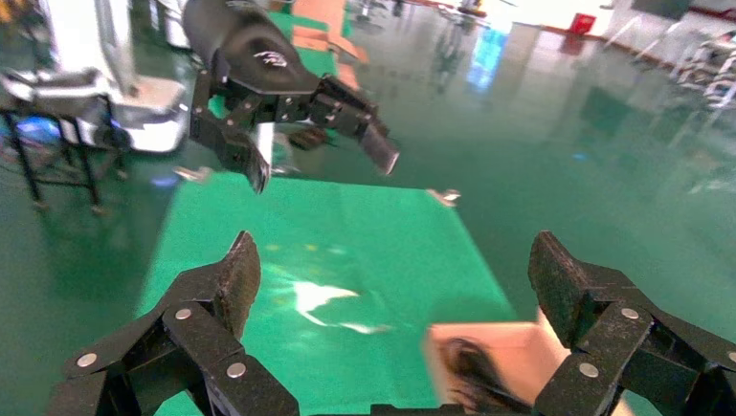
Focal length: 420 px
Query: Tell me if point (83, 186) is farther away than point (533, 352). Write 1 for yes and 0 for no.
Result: 1
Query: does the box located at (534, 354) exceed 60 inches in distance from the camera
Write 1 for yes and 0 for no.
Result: 0
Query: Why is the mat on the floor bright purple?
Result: It isn't purple; the mat is green.
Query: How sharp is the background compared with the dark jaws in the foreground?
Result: The background is blurry, while the dark jaws in the foreground look fairly sharp.
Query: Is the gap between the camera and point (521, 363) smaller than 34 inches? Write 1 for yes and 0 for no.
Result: 1
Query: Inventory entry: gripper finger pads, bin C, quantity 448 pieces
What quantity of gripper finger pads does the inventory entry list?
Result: The entry lists 448 pieces.
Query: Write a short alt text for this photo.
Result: A robot's wrist view of a green mat on a shiny floor, with another black gripper reaching in from above.
